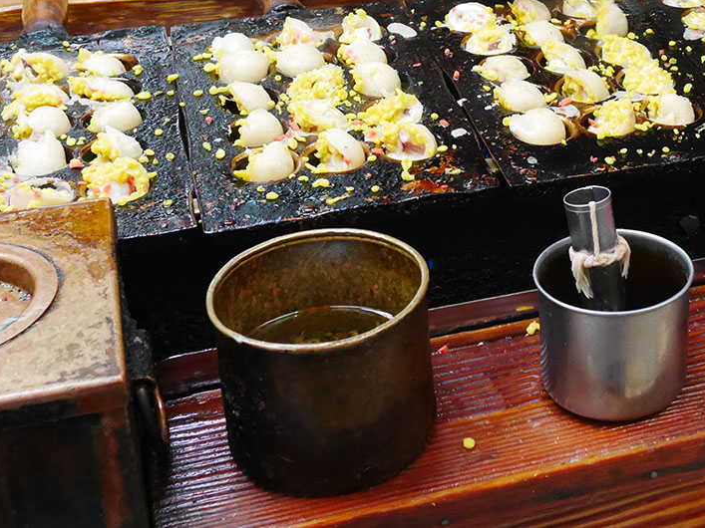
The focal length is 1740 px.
[request] Could you check which is nearer to the camera, the spot at pixel <448, 53> or the brass pot at <321, 371>?
[a] the brass pot at <321, 371>
[b] the spot at pixel <448, 53>
[reply] a
[request] Along the viewing direction, how far away is the stainless steel pot at <616, 339>?
[a] 103.7 centimeters
[b] 157.5 centimeters
[reply] a
[request] Quick check: how far is the brass pot at <321, 371> from the stainless steel pot at <616, 339>?
[a] 9.2 centimeters
[b] 34.4 centimeters
[c] 17.8 centimeters
[d] 66.5 centimeters
[reply] c
[request] What's the depth to the spot at pixel <202, 393>?
[a] 110.2 centimeters
[b] 56.6 centimeters
[reply] a
[request] The spot at pixel <580, 255> is how far from the camera?
[a] 228.2 centimeters
[b] 106.5 centimeters
[c] 488.8 centimeters
[d] 1047.0 centimeters
[reply] b
